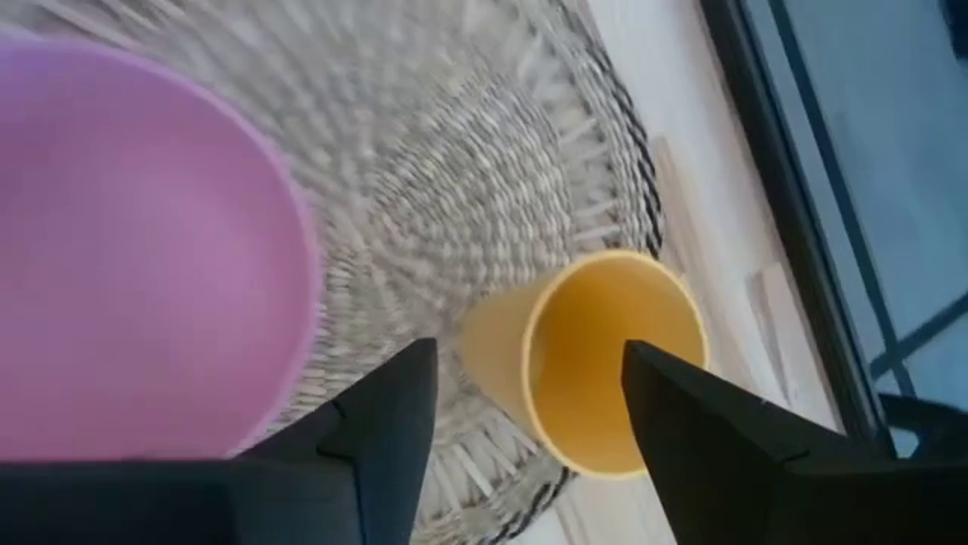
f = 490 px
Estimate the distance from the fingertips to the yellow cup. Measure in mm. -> 164
